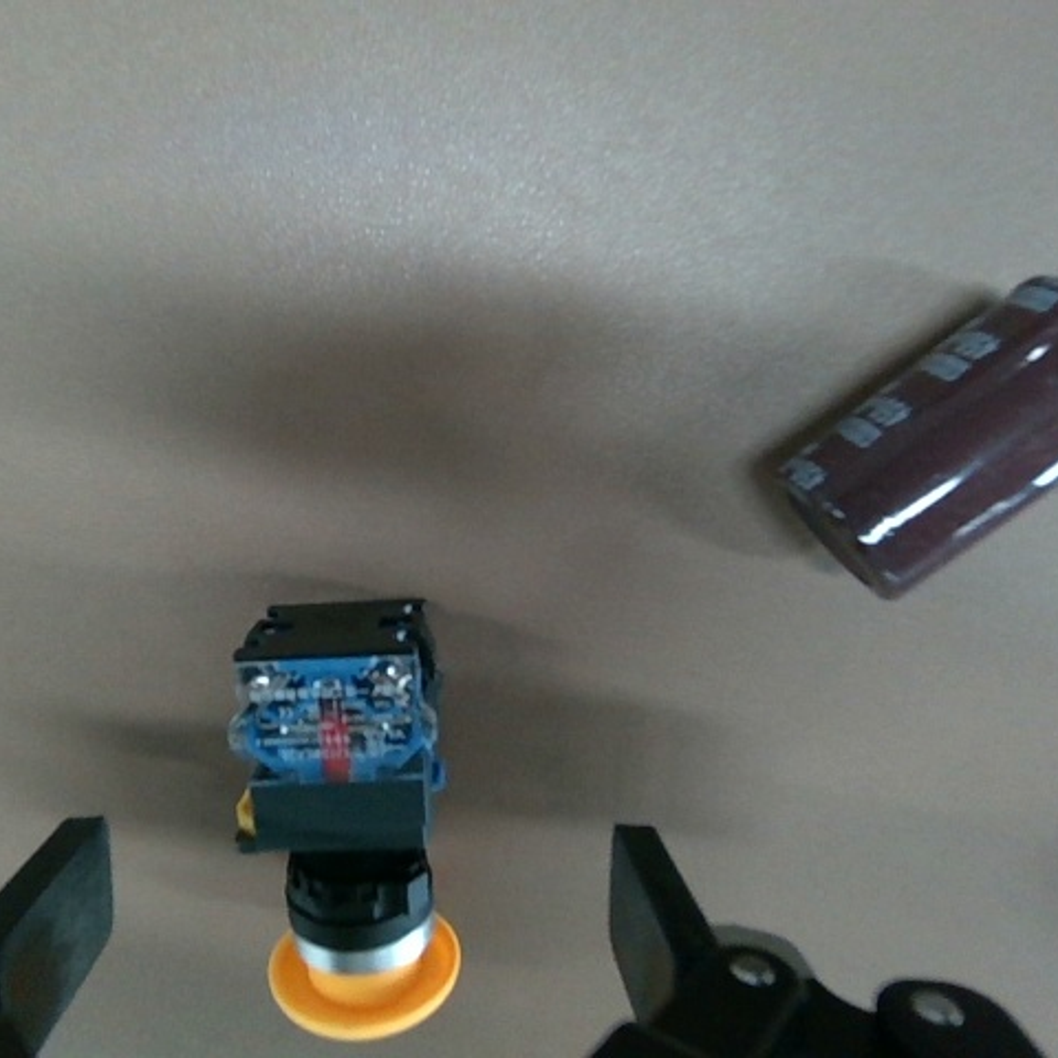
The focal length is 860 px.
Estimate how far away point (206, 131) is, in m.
0.150
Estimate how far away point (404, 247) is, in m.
0.154
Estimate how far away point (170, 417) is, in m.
0.165
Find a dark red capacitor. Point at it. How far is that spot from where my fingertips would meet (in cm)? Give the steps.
Where the fingertips would meet: at (368, 843), depth ~ 16.4 cm
Dark red capacitor: at (1015, 402), depth ~ 13.2 cm
Forward = object depth - fingertip depth = 13.2 - 16.4 = -3.2 cm
Right of the fingertips ~ 10.3 cm
Down from the fingertips ~ -8.0 cm
Total distance = sqrt(forward**2 + right**2 + down**2) = sqrt((-3.2)**2 + 10.3**2 + (-8.0)**2) = 13.4 cm
